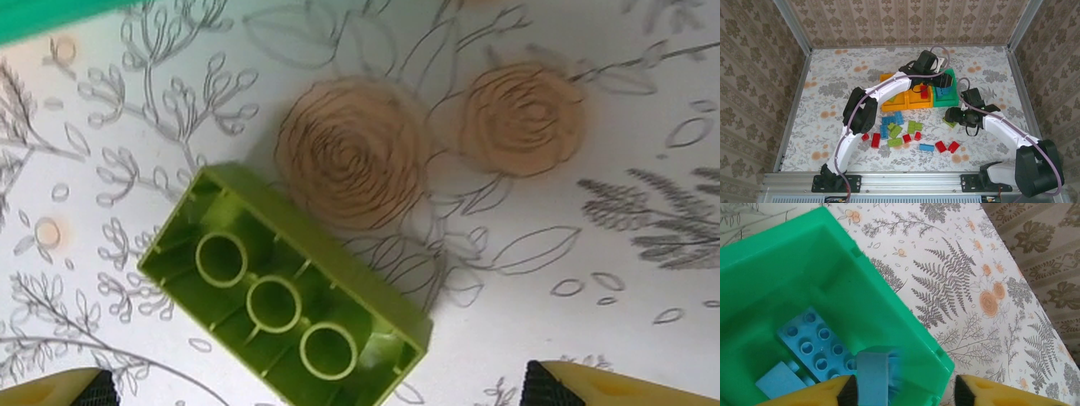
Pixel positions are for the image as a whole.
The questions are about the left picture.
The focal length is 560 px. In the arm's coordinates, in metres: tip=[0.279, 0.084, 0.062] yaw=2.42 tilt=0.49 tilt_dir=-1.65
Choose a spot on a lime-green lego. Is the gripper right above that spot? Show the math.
Lime-green lego: pixel (283, 326)
Spot straight below the gripper: (363, 328)
Gap right in the image ≈ -0.018 m
Gap up in the image ≈ 0.000 m
Image right, in the arm's axes = (cos(yaw), sin(yaw)) = (cos(2.42), sin(2.42)) = (-0.751, 0.661)
Image up, in the arm's axes = (-sin(yaw), cos(yaw)) = (-0.661, -0.751)
Move = gap right × image right + gap up × image up = -0.018 × (-0.751, 0.661) + 0.000 × (-0.661, -0.751) = (0.014, -0.012) m
New position = tip + move = (0.279, 0.084) + (0.014, -0.012) = (0.293, 0.072) m
Length of the move = √(0.014² + (-0.012)²) = 0.018 m
Lined up (within 0.02 m)? 0.018 < 0.02, so yes
